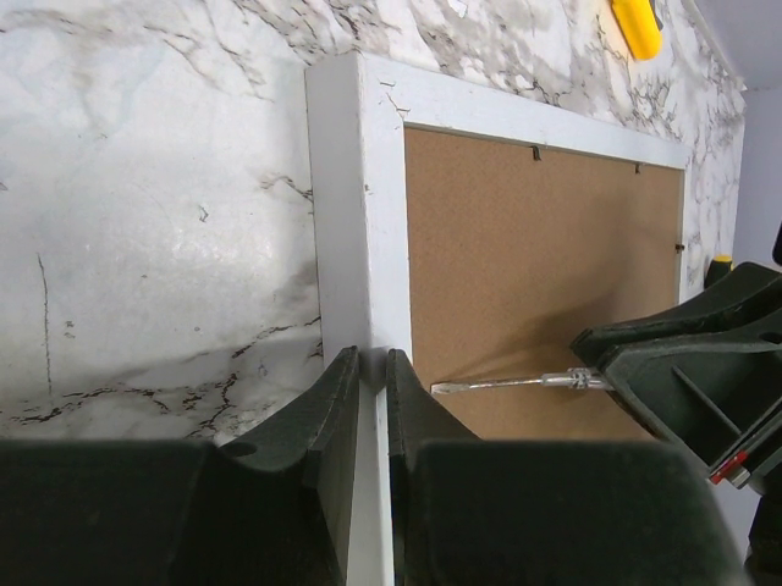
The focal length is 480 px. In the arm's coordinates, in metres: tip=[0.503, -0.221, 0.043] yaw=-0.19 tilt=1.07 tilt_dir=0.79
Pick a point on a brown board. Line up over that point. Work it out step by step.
Brown board: at (533, 250)
Going straight down, the gripper lands at: (373, 359)
Error right in the picture ≈ 0.099 m
Error up in the picture ≈ 0.037 m
Picture right, in the arm's axes = (cos(yaw), sin(yaw)) = (cos(-0.19), sin(-0.19)) = (0.982, -0.189)
Picture up, in the arm's axes = (-sin(yaw), cos(yaw)) = (0.189, 0.982)
Move = error right × picture right + error up × picture up = 0.099 × (0.982, -0.189) + 0.037 × (0.189, 0.982) = (0.104, 0.018) m
Target = tip + move = (0.503, -0.221) + (0.104, 0.018) = (0.607, -0.203) m
Length of the move = √(0.104² + 0.018²) = 0.106 m
Lined up before moving (within 0.02 m)? 0.106 ≥ 0.02, so no
